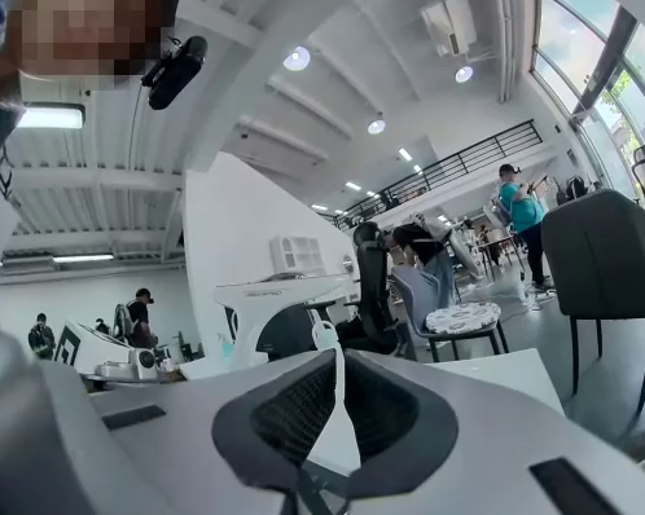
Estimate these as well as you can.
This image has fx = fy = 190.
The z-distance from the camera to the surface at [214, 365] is 1.20m.
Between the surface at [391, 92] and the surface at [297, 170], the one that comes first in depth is the surface at [391, 92].
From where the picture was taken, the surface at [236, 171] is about 3.13m away.
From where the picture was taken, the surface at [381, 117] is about 4.93m away.
